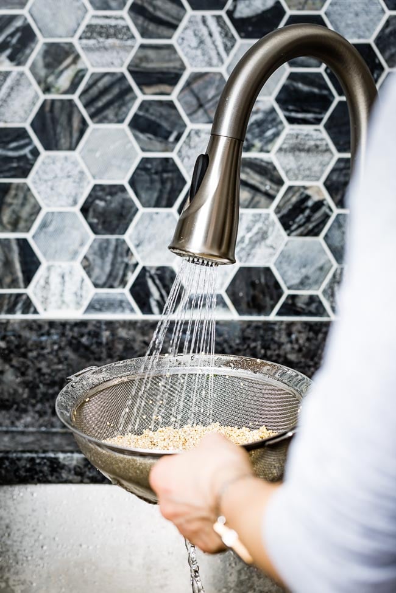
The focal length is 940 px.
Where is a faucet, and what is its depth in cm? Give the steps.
Pixel: (231, 126)
Edges: (174, 252), (335, 33)
Size in the image = sqrt((335 - 174)**2 + (252 - 33)**2) = 272 px
Physical size ~ 20.9 cm
Depth = focal length * physical size / size in the image = 940 * 20.9 / 272 = 72.2 cm
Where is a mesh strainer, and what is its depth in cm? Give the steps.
Pixel: (231, 407)
Edges: (61, 420), (301, 400)
Size in the image = sqrt((301 - 61)**2 + (420 - 400)**2) = 241 px
Physical size ~ 23.5 cm
Depth = focal length * physical size / size in the image = 940 * 23.5 / 241 = 91.7 cm
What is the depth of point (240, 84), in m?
0.724
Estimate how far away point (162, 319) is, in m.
1.198
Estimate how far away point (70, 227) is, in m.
1.231
